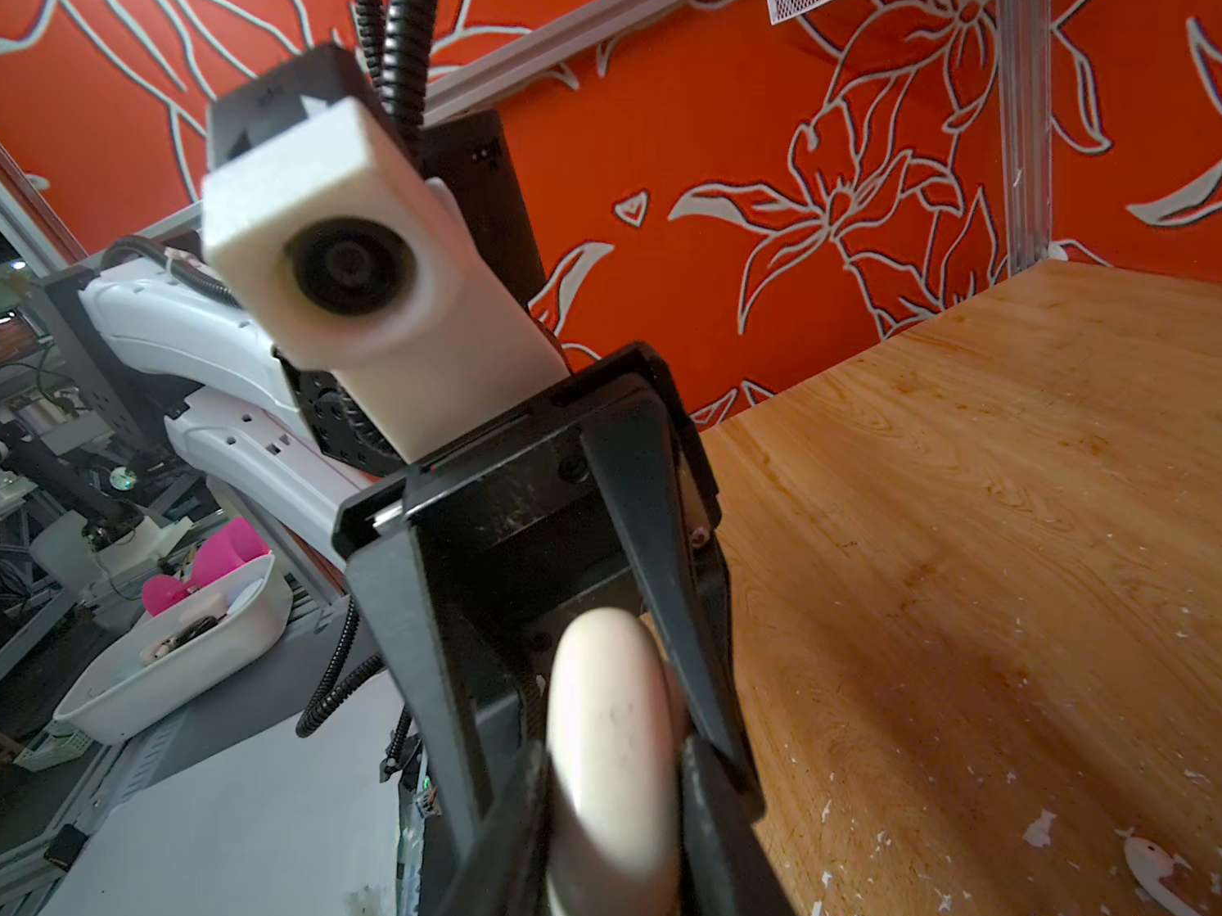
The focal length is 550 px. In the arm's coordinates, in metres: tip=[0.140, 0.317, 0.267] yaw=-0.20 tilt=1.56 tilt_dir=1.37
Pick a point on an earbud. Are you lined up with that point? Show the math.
Earbud: at (1155, 864)
Spot straight below the gripper: (609, 767)
Gap right in the picture ~ 0.157 m
Gap up in the picture ~ 0.072 m (measured in the arm's xy plane; from this camera angle, the point appears below the landing spot)
Picture right, in the arm's axes = (cos(yaw), sin(yaw)) = (cos(-0.20), sin(-0.20)) = (0.980, -0.199)
Picture up, in the arm's axes = (-sin(yaw), cos(yaw)) = (0.199, 0.980)
Move = gap right * picture right + gap up * picture up = 0.157 * (0.980, -0.199) + 0.072 * (0.199, 0.980) = (0.168, 0.039) m
Target = tip + move = (0.140, 0.317) + (0.168, 0.039) = (0.308, 0.356) m
Distance to move = sqrt(0.168**2 + 0.039**2) = 0.172 m
Lined up (within 0.02 m)? 0.172 >= 0.02, so no
